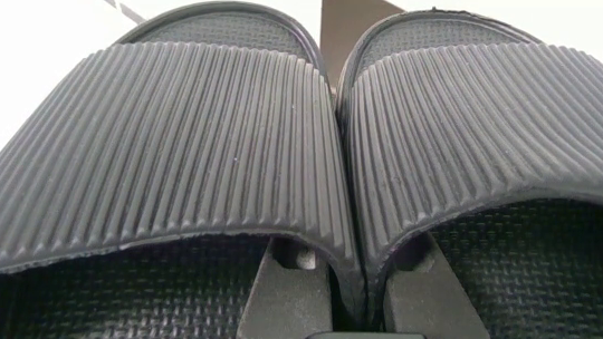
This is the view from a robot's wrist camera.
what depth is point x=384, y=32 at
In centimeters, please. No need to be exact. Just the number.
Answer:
16
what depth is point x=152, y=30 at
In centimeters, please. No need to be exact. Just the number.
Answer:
15
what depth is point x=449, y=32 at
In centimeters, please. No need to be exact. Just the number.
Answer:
16
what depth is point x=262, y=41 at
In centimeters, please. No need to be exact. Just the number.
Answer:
15
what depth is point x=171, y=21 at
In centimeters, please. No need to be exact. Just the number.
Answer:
15
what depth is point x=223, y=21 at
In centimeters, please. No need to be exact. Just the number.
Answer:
16
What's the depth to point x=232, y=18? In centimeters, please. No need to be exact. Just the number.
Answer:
16
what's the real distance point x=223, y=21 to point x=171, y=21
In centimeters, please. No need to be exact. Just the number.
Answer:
2
